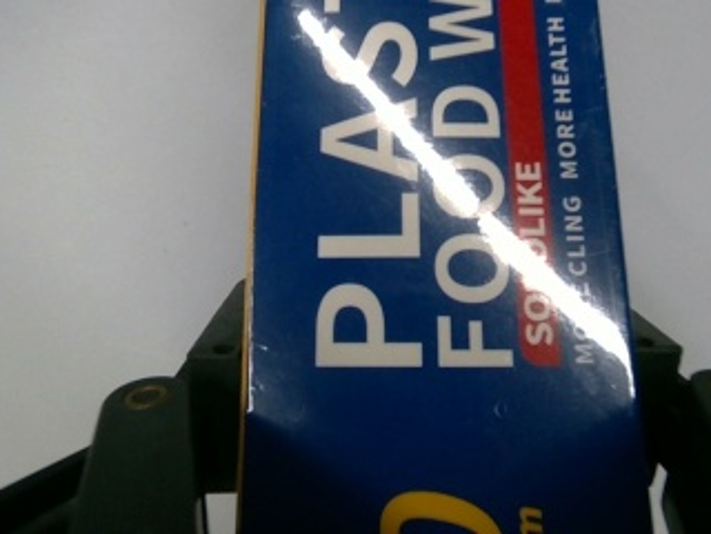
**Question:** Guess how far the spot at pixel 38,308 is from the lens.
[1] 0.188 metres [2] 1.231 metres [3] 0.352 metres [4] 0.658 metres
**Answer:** [1]

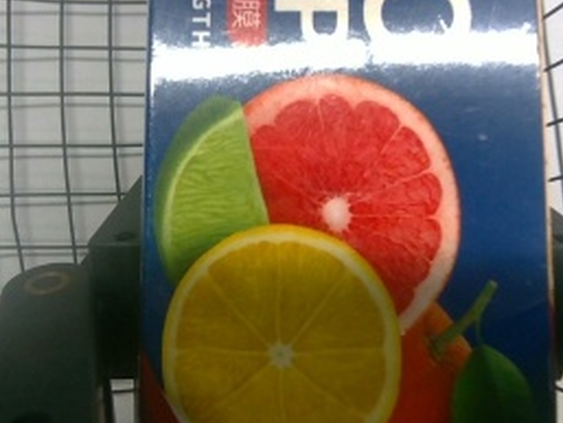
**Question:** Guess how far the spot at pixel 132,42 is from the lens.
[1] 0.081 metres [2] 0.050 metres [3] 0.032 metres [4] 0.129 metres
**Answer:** [4]

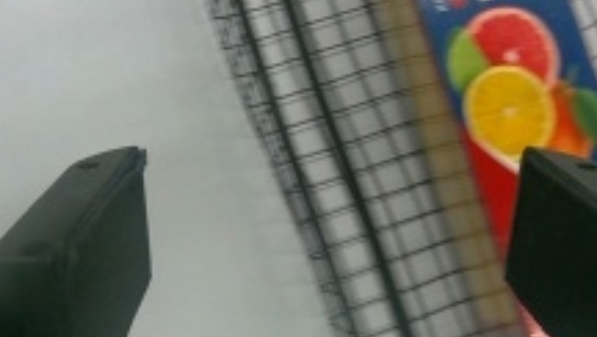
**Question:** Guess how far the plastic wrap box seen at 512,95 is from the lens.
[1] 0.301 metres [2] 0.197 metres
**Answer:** [2]

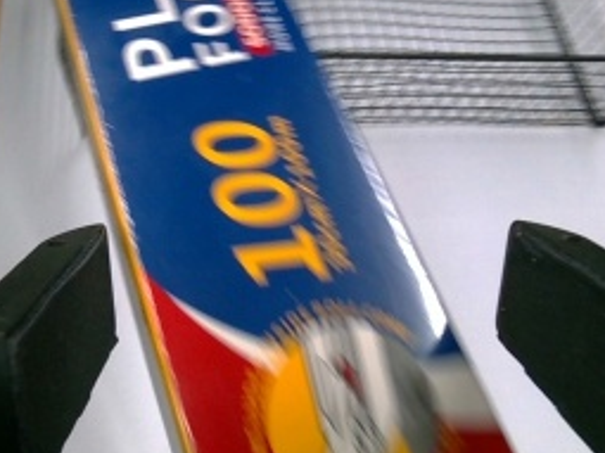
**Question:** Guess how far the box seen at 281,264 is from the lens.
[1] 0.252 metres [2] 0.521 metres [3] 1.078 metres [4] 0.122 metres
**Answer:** [4]

